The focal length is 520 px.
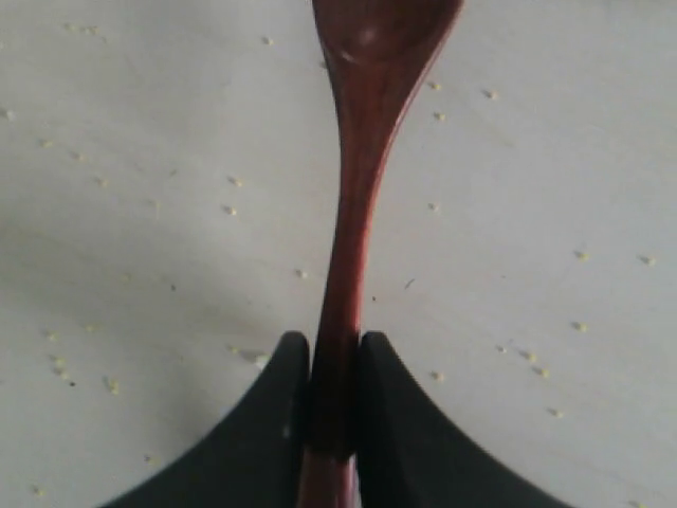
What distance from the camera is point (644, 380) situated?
14.4 centimetres

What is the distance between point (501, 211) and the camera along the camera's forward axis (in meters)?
0.15

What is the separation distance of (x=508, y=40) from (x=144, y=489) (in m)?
0.14

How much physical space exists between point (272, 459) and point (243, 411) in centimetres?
1.5

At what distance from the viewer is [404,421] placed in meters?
0.08

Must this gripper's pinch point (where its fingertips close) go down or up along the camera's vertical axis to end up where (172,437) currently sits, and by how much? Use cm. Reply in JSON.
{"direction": "down", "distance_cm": 2.3}

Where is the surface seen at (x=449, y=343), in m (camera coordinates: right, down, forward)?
(0.031, 0.031, 0.143)

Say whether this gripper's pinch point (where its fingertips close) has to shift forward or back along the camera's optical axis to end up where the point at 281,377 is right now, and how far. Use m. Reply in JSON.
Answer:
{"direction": "back", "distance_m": 0.027}

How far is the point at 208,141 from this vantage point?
0.14 m

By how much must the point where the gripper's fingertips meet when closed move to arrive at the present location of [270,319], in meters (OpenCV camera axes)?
(-0.017, -0.008, 0.022)

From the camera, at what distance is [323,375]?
10.0cm

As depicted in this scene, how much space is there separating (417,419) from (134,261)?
0.307ft

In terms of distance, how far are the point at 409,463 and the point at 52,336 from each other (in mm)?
112

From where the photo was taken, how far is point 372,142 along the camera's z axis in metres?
0.10

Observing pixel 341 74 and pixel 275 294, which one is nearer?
pixel 341 74

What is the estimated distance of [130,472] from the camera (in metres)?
0.14

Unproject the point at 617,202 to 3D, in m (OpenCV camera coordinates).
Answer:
(0.078, -0.008, 0.147)

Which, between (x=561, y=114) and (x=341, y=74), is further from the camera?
(x=561, y=114)

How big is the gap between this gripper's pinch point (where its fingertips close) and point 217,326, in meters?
0.04

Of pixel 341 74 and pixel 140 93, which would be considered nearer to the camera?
pixel 341 74

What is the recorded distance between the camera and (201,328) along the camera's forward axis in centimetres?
14.2

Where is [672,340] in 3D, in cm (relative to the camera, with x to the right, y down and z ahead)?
(9.2, 3.0, 14.5)

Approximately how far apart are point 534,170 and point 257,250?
3.17 inches

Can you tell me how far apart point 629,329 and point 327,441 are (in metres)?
0.10

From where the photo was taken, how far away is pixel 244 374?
0.463 ft
